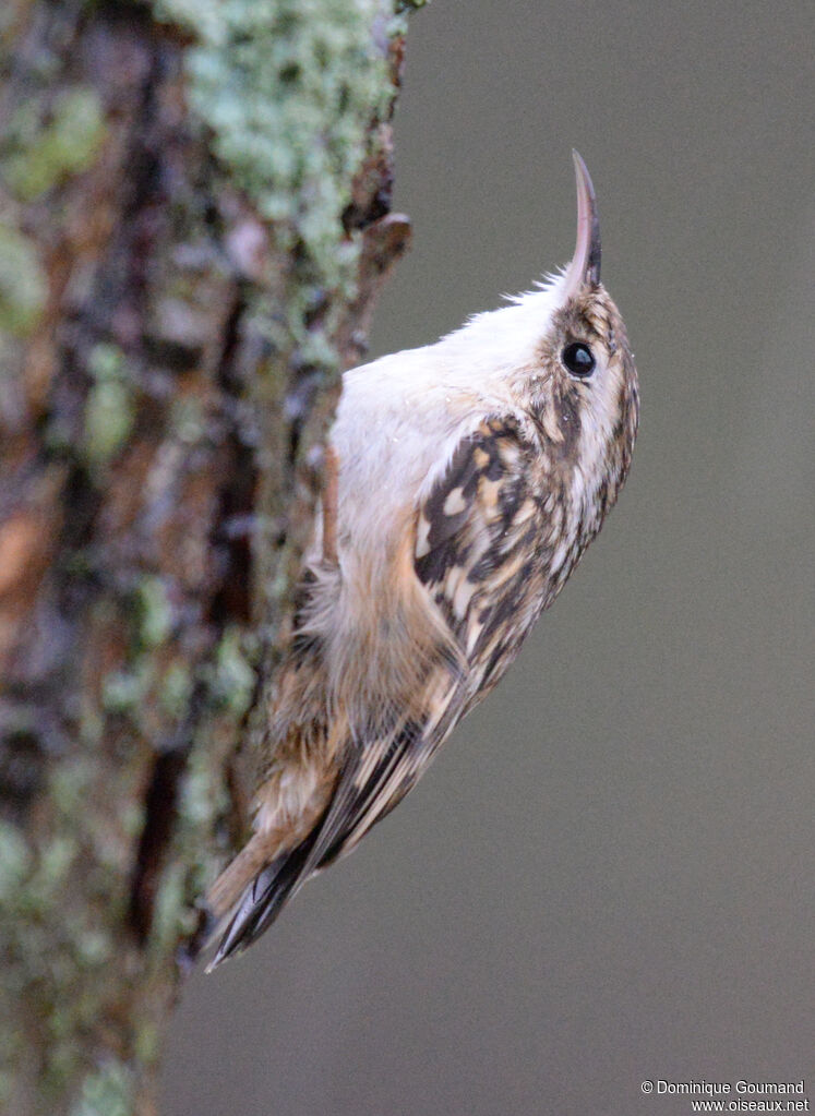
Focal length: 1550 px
Q: Depth to the bird, please. Measure in mm. Tell me briefly.
A: The depth is 209 mm.
Q: How big is the bird along its longest side? Measure in mm. Tell me briefly.
A: Probably 120 mm.
